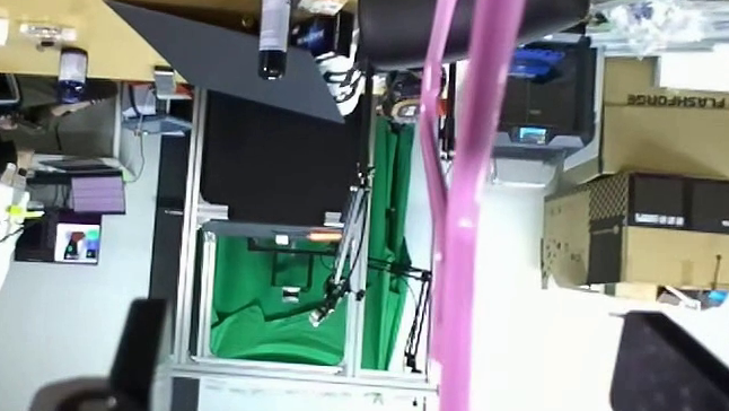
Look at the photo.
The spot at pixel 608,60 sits 3.8 m from the camera.
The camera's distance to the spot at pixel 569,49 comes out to 3.9 m.
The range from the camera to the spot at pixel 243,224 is 2.7 m.
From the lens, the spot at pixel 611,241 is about 3.7 m away.
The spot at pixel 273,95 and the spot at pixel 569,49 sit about 2.2 m from each other.
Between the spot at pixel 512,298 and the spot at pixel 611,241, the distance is 0.8 m.
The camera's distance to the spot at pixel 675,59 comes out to 3.8 m.
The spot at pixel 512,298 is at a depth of 4.4 m.
